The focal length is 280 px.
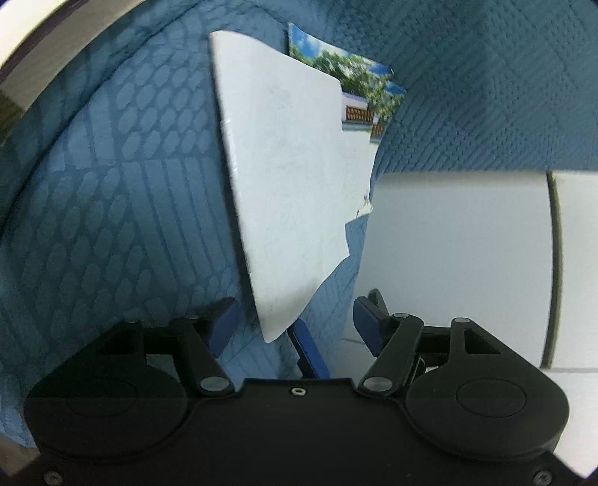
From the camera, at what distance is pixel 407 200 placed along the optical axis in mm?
495

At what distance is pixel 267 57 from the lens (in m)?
0.160

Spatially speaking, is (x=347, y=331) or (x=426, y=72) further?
(x=347, y=331)

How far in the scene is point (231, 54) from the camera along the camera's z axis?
5.33 inches

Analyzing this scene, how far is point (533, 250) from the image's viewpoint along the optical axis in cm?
35.7

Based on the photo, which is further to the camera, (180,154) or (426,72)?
(426,72)

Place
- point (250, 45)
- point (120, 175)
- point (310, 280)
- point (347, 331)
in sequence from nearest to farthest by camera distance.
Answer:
1. point (120, 175)
2. point (250, 45)
3. point (310, 280)
4. point (347, 331)

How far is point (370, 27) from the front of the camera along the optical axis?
22.8 centimetres

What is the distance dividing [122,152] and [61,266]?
0.053 m

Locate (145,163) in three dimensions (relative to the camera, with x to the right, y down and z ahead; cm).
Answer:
(-6.7, -3.3, 10.8)

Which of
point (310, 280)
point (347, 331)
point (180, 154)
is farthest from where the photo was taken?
point (347, 331)

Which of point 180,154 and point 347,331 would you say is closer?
point 180,154

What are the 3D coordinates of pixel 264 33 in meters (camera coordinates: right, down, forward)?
(-0.024, -0.151, 0.165)

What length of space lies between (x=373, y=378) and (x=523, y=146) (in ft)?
1.377

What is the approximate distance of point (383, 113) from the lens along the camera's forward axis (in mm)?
338

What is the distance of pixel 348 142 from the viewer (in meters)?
0.304

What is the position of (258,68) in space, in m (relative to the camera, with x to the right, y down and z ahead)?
(-0.025, -0.109, 0.155)

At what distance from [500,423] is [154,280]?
0.443ft

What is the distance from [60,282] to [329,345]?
29.1 centimetres

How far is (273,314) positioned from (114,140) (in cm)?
14.7

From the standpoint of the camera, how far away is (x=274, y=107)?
0.174 m

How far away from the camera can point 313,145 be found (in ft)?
0.730

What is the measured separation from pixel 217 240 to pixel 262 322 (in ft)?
0.212
